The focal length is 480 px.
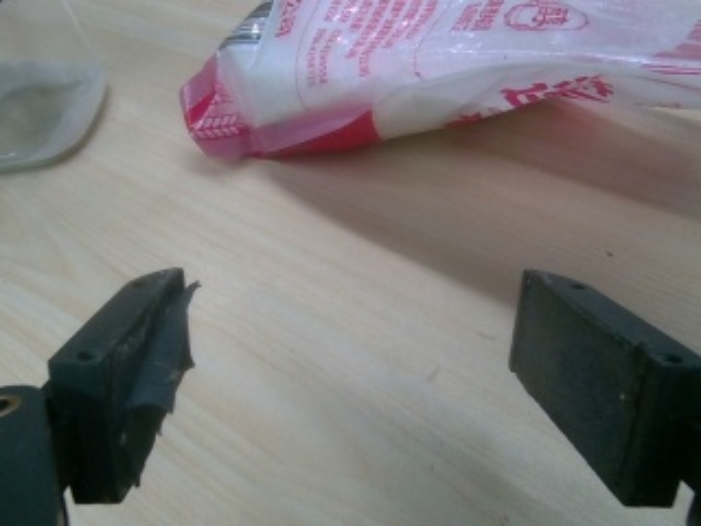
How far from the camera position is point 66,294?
0.163 metres

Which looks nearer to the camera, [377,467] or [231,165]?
[377,467]

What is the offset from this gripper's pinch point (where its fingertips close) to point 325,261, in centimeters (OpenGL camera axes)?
(-0.7, 0.7, -5.2)

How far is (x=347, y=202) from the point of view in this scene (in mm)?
180

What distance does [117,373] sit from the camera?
0.064 m

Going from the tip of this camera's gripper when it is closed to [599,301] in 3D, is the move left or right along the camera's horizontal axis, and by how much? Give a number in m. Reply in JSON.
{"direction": "right", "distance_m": 0.044}

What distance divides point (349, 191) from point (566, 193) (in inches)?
3.02

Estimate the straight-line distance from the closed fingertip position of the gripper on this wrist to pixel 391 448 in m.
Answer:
0.048

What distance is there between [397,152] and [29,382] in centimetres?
15.5

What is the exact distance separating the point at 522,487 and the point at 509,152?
0.120m

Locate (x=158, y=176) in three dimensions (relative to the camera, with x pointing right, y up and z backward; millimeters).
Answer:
(-81, 37, -194)

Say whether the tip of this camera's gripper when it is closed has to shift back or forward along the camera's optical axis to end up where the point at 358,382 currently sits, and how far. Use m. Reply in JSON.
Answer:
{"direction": "forward", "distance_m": 0.027}

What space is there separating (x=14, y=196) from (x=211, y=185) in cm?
9.0

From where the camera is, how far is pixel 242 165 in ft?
0.639

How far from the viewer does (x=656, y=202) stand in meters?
0.171

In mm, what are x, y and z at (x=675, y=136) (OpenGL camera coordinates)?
(120, 47, -188)

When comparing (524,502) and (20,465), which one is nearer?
(20,465)

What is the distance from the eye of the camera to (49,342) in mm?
152

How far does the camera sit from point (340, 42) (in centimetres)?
15.1

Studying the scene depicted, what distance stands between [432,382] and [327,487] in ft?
0.135

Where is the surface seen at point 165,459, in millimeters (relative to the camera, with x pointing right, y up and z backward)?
(-52, -55, -129)

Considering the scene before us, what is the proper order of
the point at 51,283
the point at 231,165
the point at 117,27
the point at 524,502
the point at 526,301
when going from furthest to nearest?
the point at 117,27 > the point at 231,165 > the point at 51,283 > the point at 524,502 > the point at 526,301

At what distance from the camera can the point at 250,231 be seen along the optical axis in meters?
0.174

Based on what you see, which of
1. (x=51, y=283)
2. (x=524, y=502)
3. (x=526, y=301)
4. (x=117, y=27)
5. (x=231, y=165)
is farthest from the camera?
(x=117, y=27)

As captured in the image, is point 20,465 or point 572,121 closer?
point 20,465

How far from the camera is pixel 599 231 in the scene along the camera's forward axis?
16.6 centimetres
